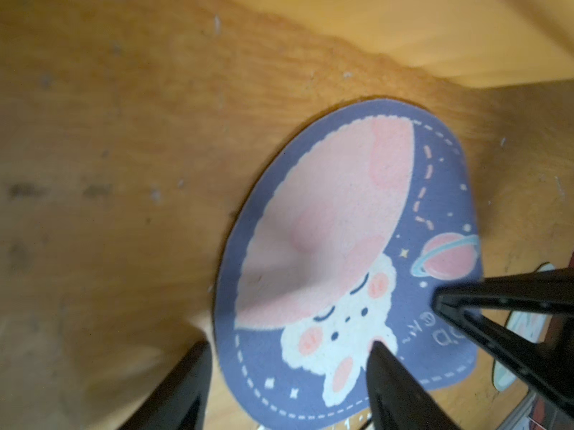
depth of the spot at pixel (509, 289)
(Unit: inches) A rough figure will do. 6 in
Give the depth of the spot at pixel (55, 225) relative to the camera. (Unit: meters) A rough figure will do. 0.06 m
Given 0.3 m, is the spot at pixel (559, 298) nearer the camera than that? Yep
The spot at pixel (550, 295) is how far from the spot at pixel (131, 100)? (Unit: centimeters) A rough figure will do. 20 cm
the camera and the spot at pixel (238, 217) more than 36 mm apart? Yep
